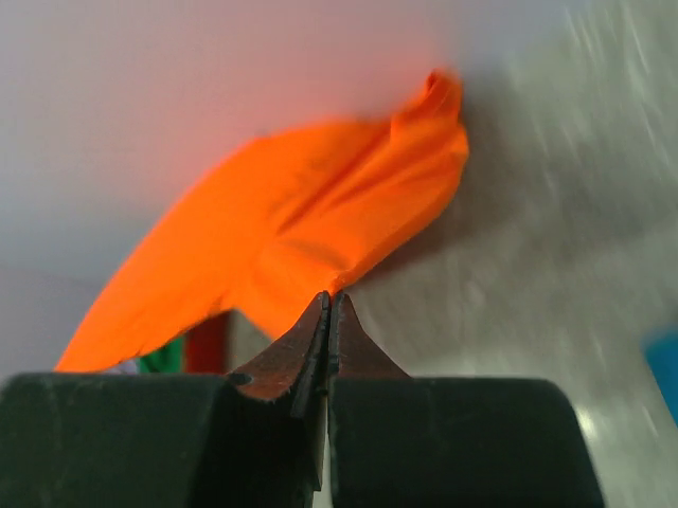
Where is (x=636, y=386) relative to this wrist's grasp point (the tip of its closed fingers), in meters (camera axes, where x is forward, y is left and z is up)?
(0.185, -0.240, -0.091)

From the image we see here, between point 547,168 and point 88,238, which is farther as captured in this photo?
point 88,238

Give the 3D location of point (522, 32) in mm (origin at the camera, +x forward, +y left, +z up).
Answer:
(488, -208, 260)

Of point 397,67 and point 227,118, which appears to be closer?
point 397,67

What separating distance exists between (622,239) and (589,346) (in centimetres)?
10.3

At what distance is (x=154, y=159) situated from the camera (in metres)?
0.615

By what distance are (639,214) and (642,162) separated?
0.176 feet

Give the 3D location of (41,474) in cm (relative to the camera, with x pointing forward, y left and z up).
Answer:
(3.0, 2.2, -1.6)

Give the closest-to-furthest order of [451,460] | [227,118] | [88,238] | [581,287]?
1. [451,460]
2. [581,287]
3. [227,118]
4. [88,238]

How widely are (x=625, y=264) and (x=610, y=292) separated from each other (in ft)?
0.095

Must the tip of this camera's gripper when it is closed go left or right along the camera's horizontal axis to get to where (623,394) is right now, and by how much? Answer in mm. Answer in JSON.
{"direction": "right", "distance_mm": 232}

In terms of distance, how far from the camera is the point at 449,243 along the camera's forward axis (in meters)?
0.514

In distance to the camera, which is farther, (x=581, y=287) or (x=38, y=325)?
(x=38, y=325)

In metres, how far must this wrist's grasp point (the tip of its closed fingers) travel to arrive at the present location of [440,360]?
0.354

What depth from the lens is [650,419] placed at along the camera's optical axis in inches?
12.64

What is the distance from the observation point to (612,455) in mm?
330

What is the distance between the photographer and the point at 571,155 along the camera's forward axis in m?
0.442

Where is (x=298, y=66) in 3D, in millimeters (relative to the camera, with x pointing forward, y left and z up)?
(506, 60, 227)

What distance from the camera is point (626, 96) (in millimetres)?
421

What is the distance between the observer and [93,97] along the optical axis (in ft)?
1.704

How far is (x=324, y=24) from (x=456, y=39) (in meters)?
0.157

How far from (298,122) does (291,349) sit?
0.527 m

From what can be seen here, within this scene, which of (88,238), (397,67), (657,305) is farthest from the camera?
(88,238)

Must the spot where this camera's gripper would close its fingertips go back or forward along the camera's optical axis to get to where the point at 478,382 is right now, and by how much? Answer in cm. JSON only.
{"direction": "back", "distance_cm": 11.5}

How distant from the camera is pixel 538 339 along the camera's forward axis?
0.401 meters

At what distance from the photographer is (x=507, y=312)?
43.2 cm

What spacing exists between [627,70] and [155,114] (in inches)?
22.05
